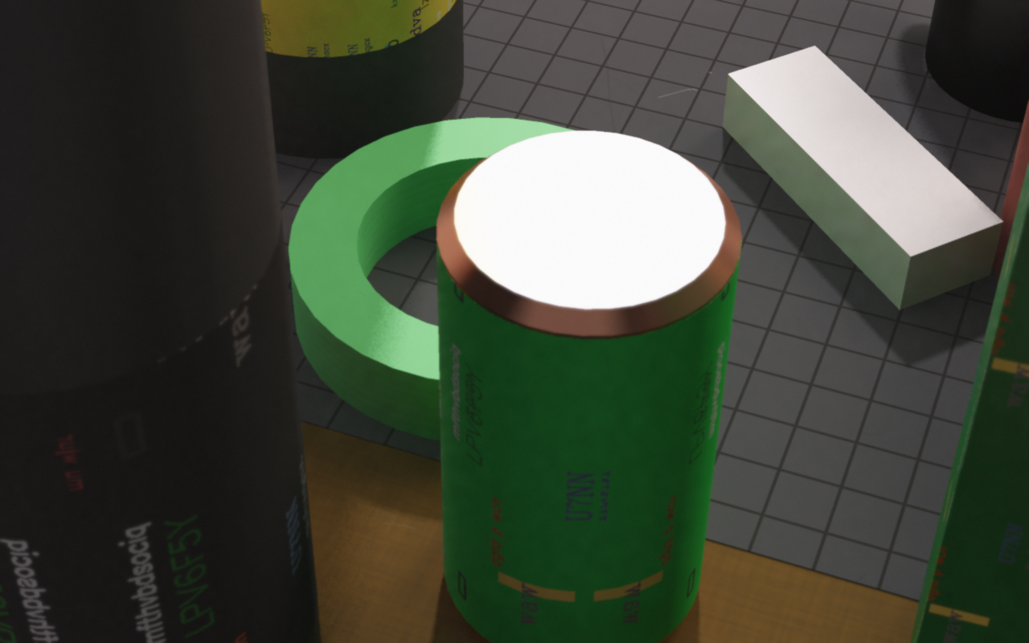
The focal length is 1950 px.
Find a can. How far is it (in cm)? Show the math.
Pixel: (581, 386)
Edge pixels: (440, 387), (723, 387)
Size in the image = 723 − 440 = 283 px
Physical size ≈ 6.4 cm
Depth = focal length × physical size / size in the image = 1950 × 6.4 / 283 = 44.1 cm
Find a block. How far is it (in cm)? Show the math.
Pixel: (861, 177)
Edge pixels: (813, 220), (904, 129)
Size in the image = √((904 − 813)² + (220 − 129)²) = 129 px
Physical size ≈ 4.0 cm
Depth = focal length × physical size / size in the image = 1950 × 4.0 / 129 = 60.5 cm
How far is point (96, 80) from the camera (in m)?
0.296
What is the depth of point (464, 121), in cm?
60.0
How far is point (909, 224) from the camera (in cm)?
57.2
